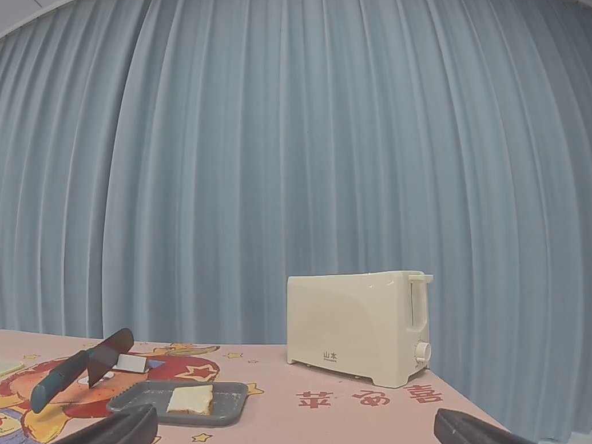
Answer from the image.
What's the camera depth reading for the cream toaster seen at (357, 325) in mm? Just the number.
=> 422
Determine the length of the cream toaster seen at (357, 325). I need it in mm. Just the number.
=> 236
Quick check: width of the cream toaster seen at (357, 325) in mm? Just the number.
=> 149
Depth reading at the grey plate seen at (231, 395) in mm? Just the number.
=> 365
